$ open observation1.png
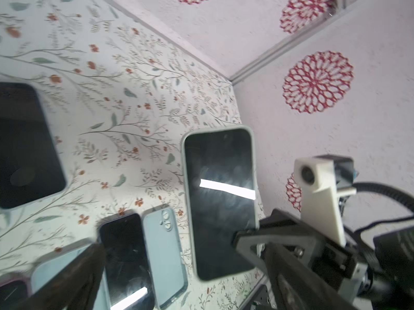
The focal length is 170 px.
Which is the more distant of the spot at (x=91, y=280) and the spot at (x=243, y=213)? The spot at (x=243, y=213)
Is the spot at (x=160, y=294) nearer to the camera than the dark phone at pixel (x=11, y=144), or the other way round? The dark phone at pixel (x=11, y=144)
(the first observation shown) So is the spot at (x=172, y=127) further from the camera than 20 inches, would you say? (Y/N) N
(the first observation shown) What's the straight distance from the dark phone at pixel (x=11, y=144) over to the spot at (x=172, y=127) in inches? Around 11.6 inches
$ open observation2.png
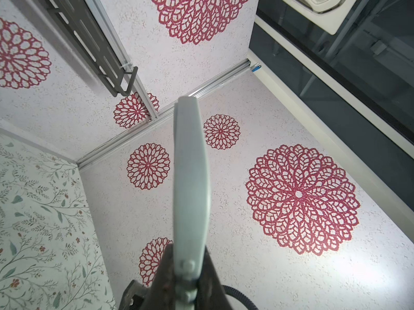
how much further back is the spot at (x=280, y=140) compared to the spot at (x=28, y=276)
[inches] Around 17.5 inches
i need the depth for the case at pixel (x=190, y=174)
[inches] Around 2.3 inches
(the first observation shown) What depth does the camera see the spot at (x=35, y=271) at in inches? Around 7.1 inches
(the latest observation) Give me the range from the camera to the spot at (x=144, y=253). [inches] Around 26.0 inches
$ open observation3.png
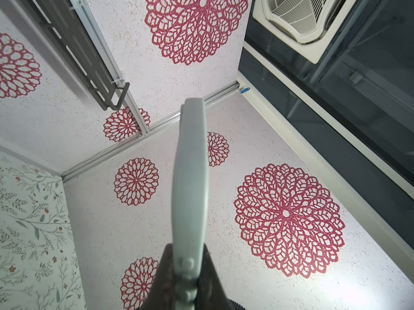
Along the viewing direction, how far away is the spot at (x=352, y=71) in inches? Around 78.4 inches
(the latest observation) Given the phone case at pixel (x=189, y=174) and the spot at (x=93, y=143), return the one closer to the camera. The phone case at pixel (x=189, y=174)
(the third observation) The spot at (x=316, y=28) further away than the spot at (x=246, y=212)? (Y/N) Y
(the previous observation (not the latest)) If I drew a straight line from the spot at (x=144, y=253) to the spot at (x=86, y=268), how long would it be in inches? Around 8.2 inches
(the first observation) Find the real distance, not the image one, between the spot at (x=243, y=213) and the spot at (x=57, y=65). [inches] Around 13.7 inches
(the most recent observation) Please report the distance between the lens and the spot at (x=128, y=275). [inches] Around 24.0 inches
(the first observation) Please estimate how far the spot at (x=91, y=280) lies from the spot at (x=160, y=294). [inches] Around 11.2 inches
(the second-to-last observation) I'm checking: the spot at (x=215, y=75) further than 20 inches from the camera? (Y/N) Y
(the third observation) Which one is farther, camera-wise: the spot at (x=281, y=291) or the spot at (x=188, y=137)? The spot at (x=281, y=291)
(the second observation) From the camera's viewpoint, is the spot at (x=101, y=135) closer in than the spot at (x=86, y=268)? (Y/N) N
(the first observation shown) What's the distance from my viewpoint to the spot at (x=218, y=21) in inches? Around 22.6 inches
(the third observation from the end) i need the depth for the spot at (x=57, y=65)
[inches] Around 10.0 inches
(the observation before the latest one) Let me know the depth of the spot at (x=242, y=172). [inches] Around 29.3 inches
